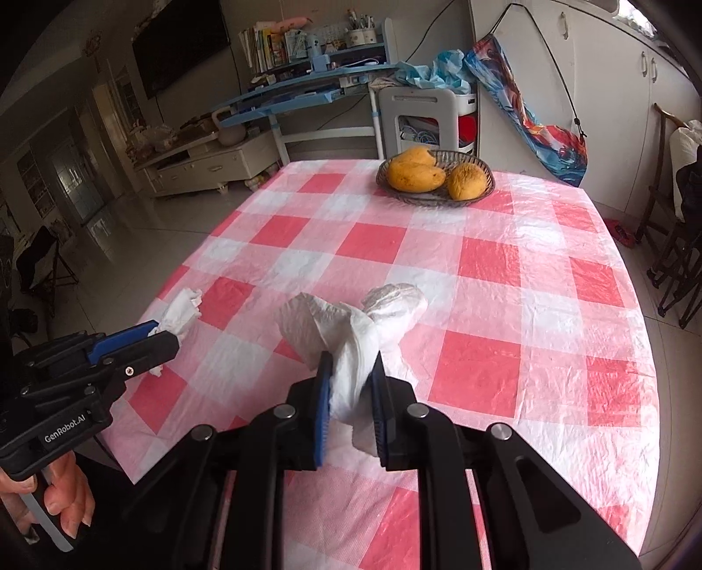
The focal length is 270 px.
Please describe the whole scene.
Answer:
A black gripper holds a crumpled white tissue over a covered table, and a second gripper at the left holds another piece of tissue. A basket of yellow-orange fruit sits at the far side of the table. Behind it are a blue desk with books, a plastic stool and white cabinets.
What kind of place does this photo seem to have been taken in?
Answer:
It seems to have been taken in a room of a home, with a tiled floor and household furniture.
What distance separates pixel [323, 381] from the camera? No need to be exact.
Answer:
~0.09 meters.
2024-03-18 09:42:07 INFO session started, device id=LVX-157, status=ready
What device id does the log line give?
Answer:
LVX-157
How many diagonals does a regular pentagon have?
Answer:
A regular pentagon has five diagonals.
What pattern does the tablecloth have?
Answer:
The tablecloth has a checked pattern in red, pink and white.
